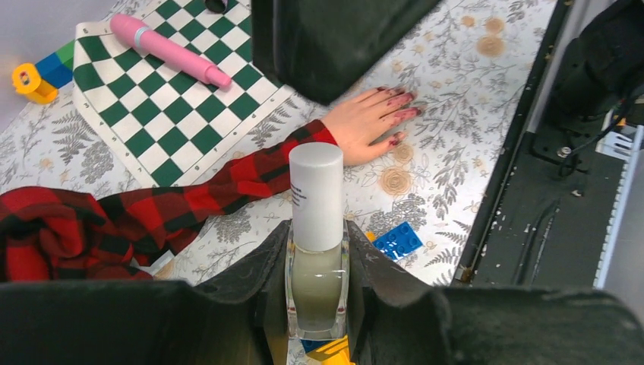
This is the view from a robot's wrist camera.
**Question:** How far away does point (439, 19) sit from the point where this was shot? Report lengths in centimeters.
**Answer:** 51.0 cm

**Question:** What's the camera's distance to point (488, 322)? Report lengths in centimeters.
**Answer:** 3.2 cm

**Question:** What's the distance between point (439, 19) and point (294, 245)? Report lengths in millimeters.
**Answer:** 526 mm

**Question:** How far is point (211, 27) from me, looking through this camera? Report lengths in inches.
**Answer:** 21.6 in

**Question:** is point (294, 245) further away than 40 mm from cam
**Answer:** yes

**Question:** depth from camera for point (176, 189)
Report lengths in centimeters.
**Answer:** 40.7 cm

